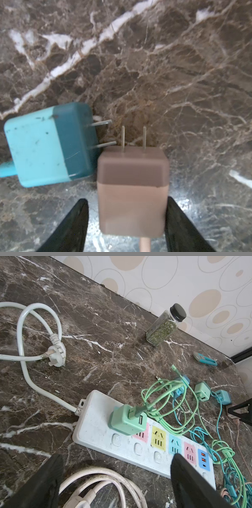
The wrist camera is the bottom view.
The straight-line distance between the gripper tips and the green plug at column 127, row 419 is 93 mm.
